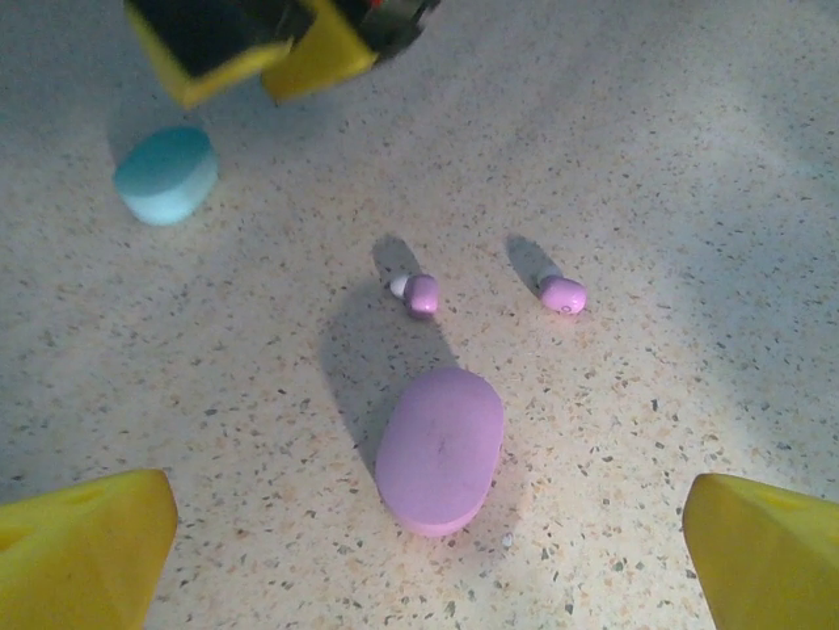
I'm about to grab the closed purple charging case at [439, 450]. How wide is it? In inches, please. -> about 1.6 in
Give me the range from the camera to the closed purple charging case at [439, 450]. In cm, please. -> about 17.3 cm
